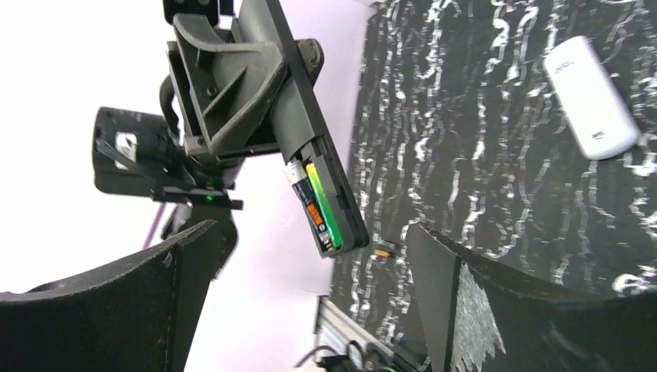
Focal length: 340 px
As far as I can tell, the small orange battery near (383,252) is 633 mm from the camera.
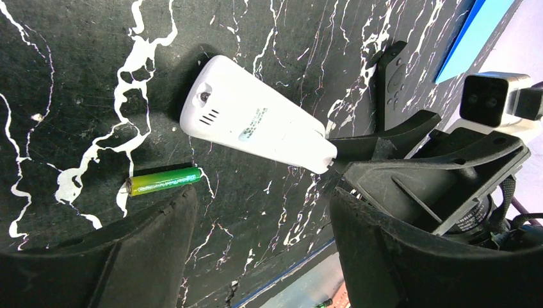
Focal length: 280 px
As far as I can tell, the spot at (31,216) is 129 mm from the camera.
